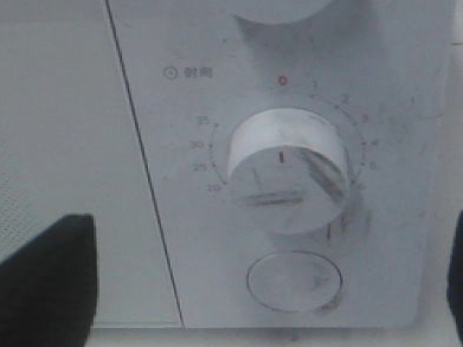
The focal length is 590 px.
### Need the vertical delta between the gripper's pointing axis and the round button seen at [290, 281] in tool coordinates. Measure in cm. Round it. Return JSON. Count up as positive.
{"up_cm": -7}

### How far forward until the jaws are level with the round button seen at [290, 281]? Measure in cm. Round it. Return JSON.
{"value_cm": 8}

